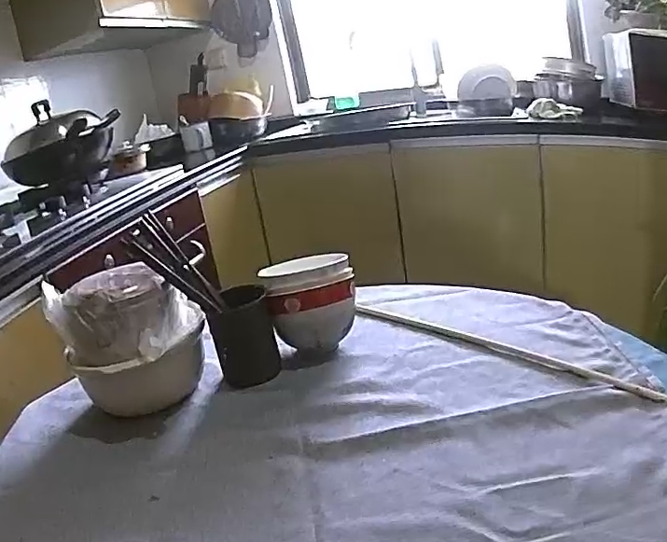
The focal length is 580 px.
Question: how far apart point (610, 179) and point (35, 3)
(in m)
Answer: About 1.74 m.

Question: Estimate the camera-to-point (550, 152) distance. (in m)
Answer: About 1.53 m.

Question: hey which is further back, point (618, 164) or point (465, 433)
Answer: Point (618, 164).

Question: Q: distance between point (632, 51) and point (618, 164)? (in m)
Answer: About 0.39 m.

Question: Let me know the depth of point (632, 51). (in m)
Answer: About 1.50 m.

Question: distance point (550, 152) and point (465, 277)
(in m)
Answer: About 0.46 m.

